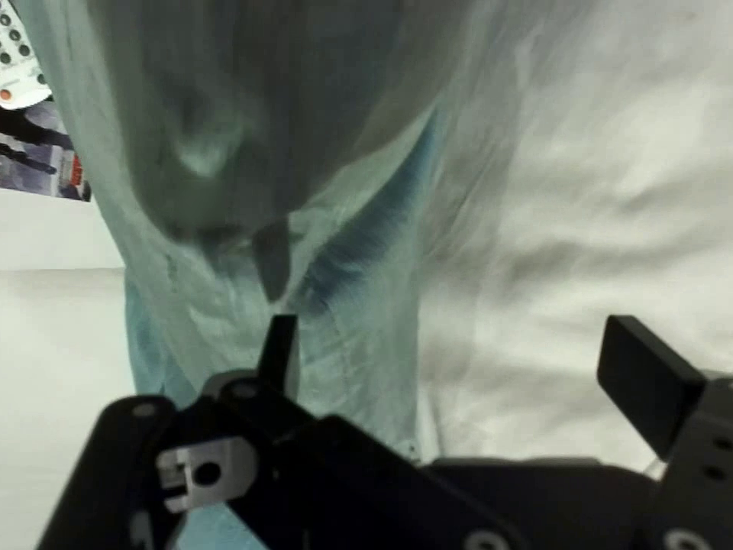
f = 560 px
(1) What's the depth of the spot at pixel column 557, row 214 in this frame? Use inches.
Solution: 11.9in
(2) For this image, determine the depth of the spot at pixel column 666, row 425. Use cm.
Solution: 13.2cm
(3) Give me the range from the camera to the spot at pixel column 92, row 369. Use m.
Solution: 0.675m
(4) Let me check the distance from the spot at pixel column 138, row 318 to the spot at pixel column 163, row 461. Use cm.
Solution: 46.1cm
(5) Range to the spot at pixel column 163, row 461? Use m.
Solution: 0.100m
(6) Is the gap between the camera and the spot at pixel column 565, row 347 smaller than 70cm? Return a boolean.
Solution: True
